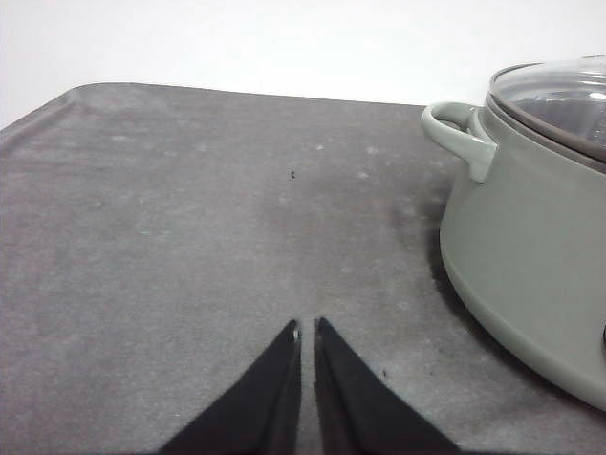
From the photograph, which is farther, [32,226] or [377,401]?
[32,226]

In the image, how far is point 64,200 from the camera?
398mm

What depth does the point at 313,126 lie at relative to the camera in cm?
60.1

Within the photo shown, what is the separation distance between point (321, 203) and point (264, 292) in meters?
0.141

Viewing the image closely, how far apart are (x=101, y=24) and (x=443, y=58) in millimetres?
516

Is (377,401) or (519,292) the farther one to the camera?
(519,292)

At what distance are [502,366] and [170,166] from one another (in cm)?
36.4

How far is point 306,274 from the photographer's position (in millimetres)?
330

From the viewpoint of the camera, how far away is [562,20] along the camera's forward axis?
63.6cm

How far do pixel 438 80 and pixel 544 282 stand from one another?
0.551 m

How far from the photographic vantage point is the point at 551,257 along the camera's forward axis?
0.693 ft

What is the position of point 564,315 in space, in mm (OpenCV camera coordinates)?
(129, 44, 212)

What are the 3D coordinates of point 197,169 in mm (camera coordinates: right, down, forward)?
(-113, -62, 467)

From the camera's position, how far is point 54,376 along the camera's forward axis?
9.58 inches

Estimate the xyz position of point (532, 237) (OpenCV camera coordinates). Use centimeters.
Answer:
(11.7, 0.5, 21.8)

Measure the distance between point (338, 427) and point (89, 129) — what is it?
0.556m

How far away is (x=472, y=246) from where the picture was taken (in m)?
0.262

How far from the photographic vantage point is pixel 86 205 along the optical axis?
15.52 inches

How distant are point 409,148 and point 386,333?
333 mm

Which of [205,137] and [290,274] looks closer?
[290,274]

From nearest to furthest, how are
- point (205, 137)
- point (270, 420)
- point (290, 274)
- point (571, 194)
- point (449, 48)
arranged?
point (270, 420) → point (571, 194) → point (290, 274) → point (205, 137) → point (449, 48)

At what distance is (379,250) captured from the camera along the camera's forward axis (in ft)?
1.186

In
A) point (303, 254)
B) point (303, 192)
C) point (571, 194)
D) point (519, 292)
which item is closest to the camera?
point (571, 194)
